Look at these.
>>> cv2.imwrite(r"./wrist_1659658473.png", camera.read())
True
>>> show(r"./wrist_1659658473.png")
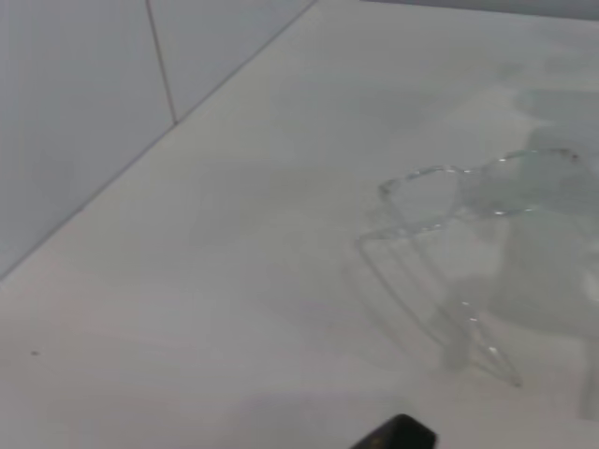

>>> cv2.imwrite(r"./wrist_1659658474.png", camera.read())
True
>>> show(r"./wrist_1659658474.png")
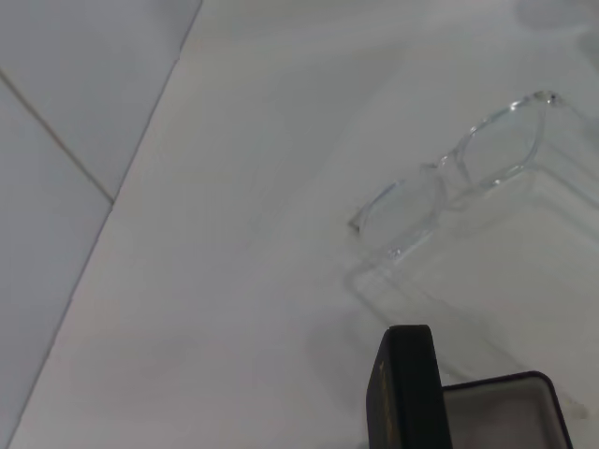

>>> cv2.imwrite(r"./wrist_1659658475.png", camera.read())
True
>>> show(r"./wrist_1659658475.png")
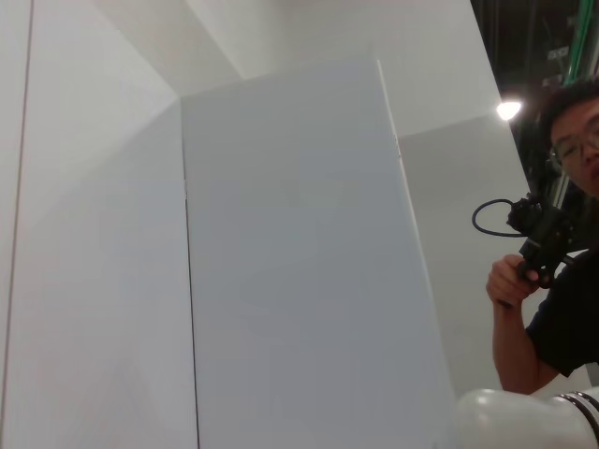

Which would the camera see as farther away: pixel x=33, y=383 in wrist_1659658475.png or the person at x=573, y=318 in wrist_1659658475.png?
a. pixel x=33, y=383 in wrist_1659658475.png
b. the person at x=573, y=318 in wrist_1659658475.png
b
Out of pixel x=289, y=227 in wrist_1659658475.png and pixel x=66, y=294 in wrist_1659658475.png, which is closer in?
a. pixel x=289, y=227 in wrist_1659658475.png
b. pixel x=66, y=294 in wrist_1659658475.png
b
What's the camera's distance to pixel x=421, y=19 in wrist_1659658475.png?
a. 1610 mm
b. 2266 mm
b
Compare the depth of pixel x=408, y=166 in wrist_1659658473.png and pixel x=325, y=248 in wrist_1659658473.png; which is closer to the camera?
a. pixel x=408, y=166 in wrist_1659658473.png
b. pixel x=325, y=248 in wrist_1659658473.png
b
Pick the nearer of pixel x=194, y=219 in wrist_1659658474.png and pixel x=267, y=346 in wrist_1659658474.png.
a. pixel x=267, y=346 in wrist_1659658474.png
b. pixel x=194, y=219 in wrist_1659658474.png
a
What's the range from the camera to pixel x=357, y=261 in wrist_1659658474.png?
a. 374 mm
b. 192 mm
a
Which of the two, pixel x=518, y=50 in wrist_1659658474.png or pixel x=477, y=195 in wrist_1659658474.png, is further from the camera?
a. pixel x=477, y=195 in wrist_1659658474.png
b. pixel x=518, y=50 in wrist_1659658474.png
b
